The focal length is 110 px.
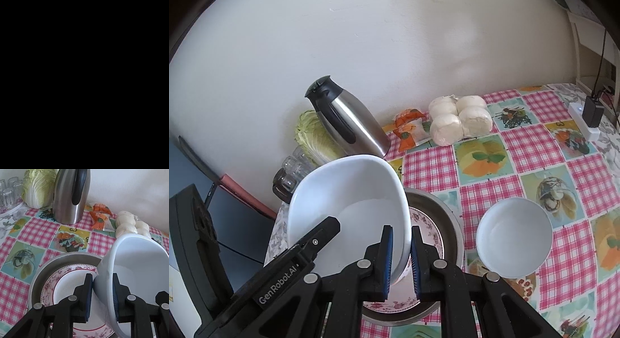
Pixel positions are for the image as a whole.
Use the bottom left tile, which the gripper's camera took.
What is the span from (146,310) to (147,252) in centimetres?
8.9

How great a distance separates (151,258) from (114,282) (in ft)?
0.25

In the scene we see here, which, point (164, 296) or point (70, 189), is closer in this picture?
point (164, 296)

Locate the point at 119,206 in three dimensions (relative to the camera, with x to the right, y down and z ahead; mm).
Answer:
(172, -240, 520)

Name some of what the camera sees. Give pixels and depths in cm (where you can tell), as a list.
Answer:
- metal pan (36, 283): 21.9 cm
- cabbage (40, 182): 31.4 cm
- floral plate (64, 279)
- steel thermos (71, 195)

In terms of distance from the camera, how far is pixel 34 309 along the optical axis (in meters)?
0.07

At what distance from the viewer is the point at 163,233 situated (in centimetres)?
51.6

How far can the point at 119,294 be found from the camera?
0.266ft

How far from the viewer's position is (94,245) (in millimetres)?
380

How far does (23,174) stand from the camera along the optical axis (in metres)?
0.43

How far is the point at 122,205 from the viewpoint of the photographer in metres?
0.51

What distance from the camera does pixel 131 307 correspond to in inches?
2.68

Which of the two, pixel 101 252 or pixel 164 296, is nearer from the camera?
pixel 164 296

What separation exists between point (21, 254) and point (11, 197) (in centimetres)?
27.3

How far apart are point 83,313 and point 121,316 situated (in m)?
0.03

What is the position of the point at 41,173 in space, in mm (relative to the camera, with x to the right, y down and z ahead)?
(-155, -261, 290)

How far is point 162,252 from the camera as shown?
0.12 metres
